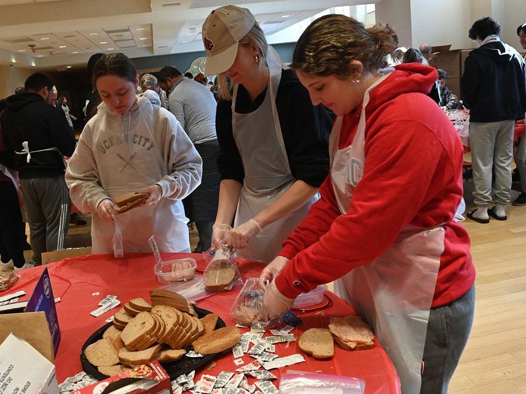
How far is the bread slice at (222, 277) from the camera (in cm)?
163.9
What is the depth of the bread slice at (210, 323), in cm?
133.5
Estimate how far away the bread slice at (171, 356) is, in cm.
116.2
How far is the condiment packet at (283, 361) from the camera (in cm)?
114.5
